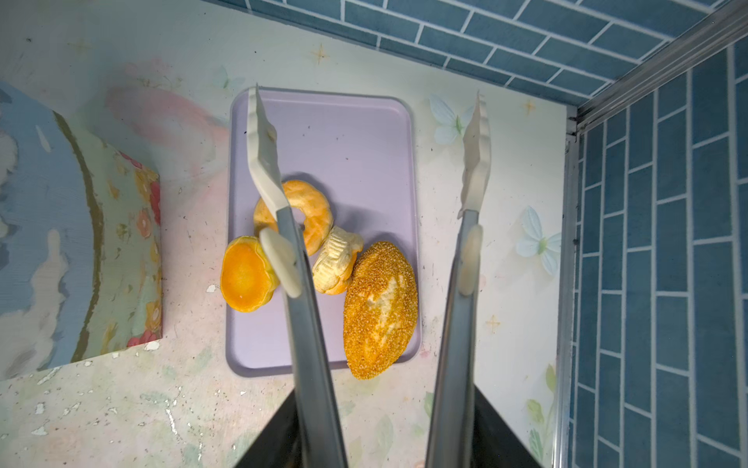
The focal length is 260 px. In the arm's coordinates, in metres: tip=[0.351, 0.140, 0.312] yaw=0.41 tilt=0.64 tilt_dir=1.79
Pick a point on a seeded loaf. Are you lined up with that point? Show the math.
Seeded loaf: pixel (380, 308)
Spot straight below the gripper: (349, 319)
Offset right in the image ≈ 0.037 m
Offset up in the image ≈ 0.013 m
Image right, in the arm's axes = (cos(yaw), sin(yaw)) = (cos(0.41), sin(0.41)) = (0.917, 0.399)
Image up, in the arm's axes = (-sin(yaw), cos(yaw)) = (-0.399, 0.917)
Move = offset right × image right + offset up × image up = 0.037 × (0.917, 0.399) + 0.013 × (-0.399, 0.917) = (0.029, 0.027) m
New position = tip + move = (0.351, 0.140) + (0.029, 0.027) = (0.380, 0.167) m
Length of the move = √(0.029² + 0.027²) = 0.040 m
Lined up (within 0.02 m)? 0.040 ≥ 0.02, so no
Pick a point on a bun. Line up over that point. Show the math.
Bun: pixel (244, 275)
Spot straight below the gripper: (349, 319)
Offset right in the image ≈ -0.128 m
Offset up in the image ≈ 0.051 m
Image right, in the arm's axes = (cos(yaw), sin(yaw)) = (cos(0.41), sin(0.41)) = (0.917, 0.399)
Image up, in the arm's axes = (-sin(yaw), cos(yaw)) = (-0.399, 0.917)
Move = offset right × image right + offset up × image up = -0.128 × (0.917, 0.399) + 0.051 × (-0.399, 0.917) = (-0.138, -0.004) m
New position = tip + move = (0.351, 0.140) + (-0.138, -0.004) = (0.213, 0.136) m
Length of the move = √((-0.138)² + (-0.004)²) = 0.138 m
Lined up before the move (within 0.02 m)? 0.138 ≥ 0.02, so no
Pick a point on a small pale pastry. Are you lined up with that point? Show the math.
Small pale pastry: pixel (338, 259)
Spot straight below the gripper: (349, 319)
Offset right in the image ≈ -0.015 m
Offset up in the image ≈ 0.068 m
Image right, in the arm's axes = (cos(yaw), sin(yaw)) = (cos(0.41), sin(0.41)) = (0.917, 0.399)
Image up, in the arm's axes = (-sin(yaw), cos(yaw)) = (-0.399, 0.917)
Move = offset right × image right + offset up × image up = -0.015 × (0.917, 0.399) + 0.068 × (-0.399, 0.917) = (-0.041, 0.056) m
New position = tip + move = (0.351, 0.140) + (-0.041, 0.056) = (0.310, 0.196) m
Length of the move = √((-0.041)² + 0.056²) = 0.069 m
Lined up (within 0.02 m)? 0.069 ≥ 0.02, so no
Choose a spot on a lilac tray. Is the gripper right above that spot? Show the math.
Lilac tray: pixel (344, 133)
Spot straight below the gripper: (349, 319)
Offset right in the image ≈ -0.011 m
Offset up in the image ≈ 0.261 m
Image right, in the arm's axes = (cos(yaw), sin(yaw)) = (cos(0.41), sin(0.41)) = (0.917, 0.399)
Image up, in the arm's axes = (-sin(yaw), cos(yaw)) = (-0.399, 0.917)
Move = offset right × image right + offset up × image up = -0.011 × (0.917, 0.399) + 0.261 × (-0.399, 0.917) = (-0.114, 0.235) m
New position = tip + move = (0.351, 0.140) + (-0.114, 0.235) = (0.237, 0.375) m
Length of the move = √((-0.114)² + 0.235²) = 0.261 m
Lined up (within 0.02 m)? 0.261 ≥ 0.02, so no
